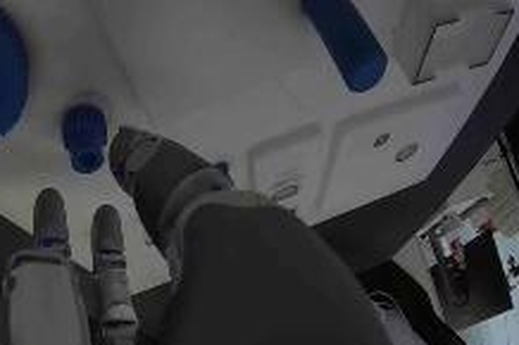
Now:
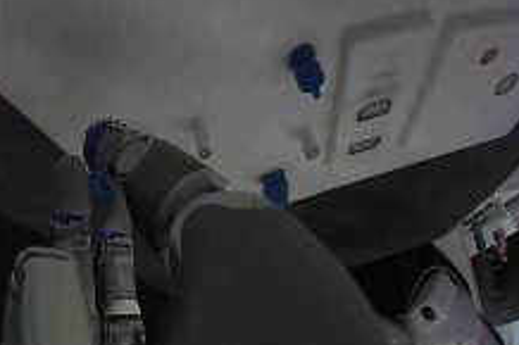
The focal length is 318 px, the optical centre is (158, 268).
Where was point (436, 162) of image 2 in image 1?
[360, 210]
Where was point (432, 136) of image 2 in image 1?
[346, 197]
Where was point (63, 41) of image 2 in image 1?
[42, 184]
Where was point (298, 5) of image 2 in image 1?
[210, 143]
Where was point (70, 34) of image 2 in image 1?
[47, 180]
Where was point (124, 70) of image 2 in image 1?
[86, 196]
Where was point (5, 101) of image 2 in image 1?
[0, 217]
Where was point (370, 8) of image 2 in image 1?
[268, 132]
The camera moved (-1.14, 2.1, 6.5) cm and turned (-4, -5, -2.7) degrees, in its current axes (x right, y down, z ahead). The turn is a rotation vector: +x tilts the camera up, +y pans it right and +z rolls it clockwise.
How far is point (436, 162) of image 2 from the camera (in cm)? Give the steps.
Same point in image 1: (360, 210)
Lens distortion: too large to triangulate
Depth ≈ 25.3 cm
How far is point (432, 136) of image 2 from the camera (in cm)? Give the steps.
Same point in image 1: (346, 197)
Lens distortion: too large to triangulate
Depth ≈ 20.0 cm
